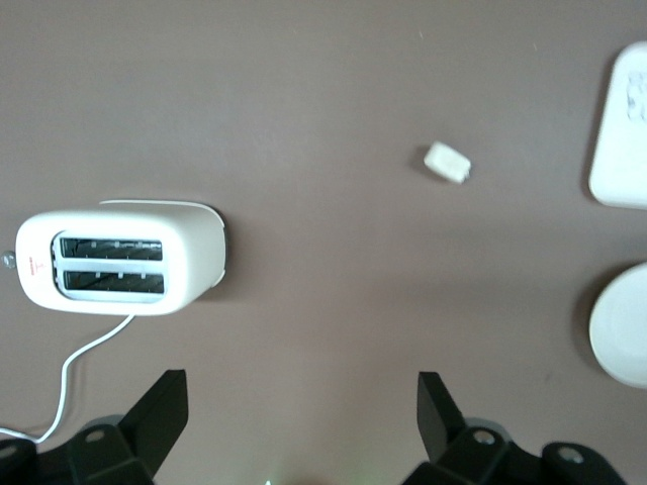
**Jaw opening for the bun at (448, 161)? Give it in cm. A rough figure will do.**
4 cm

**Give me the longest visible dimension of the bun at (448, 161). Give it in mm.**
69 mm

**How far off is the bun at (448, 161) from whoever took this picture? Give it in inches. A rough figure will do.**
21 in

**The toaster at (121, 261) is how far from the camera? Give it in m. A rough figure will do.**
0.50 m

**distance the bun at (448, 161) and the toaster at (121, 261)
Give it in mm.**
456 mm

